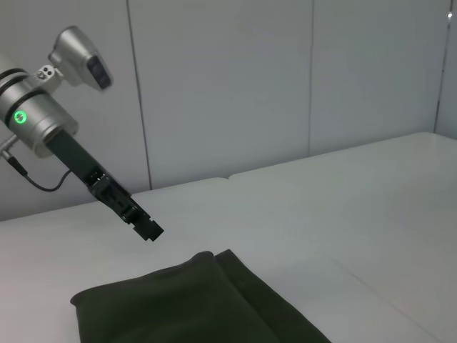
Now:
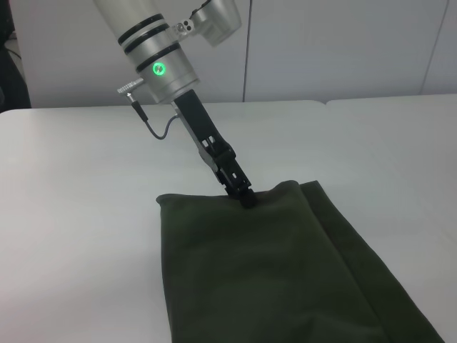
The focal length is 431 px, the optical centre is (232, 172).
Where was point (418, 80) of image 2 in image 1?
[304, 144]
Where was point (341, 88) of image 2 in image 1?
[240, 162]
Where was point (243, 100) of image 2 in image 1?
[150, 188]
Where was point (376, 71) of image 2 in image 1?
[267, 143]
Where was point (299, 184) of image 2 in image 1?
[214, 255]
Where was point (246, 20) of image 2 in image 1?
[140, 115]
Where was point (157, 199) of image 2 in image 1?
[71, 301]
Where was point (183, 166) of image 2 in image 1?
[96, 262]
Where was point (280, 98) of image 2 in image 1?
[186, 180]
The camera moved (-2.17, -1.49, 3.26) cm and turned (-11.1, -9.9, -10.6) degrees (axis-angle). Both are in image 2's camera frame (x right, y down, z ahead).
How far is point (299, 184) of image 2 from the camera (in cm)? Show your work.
Match in image 1: (214, 255)
Lens distortion: small
Without the rotation = (214, 255) rotated by (11.1, 9.9, 10.6) degrees = (281, 173)
Parallax in x = 281 - 299 = -18 px
Pixels from centre = 281 - 232 = 49 px
Depth = (focal length * move right - pixels from centre * move ahead) / parallax = (431 * (-2.17) - 49 * 3.26) / (-18) = (-935.27 - 159.74) / (-18) = -1095.01 / (-18) = 60.8 cm
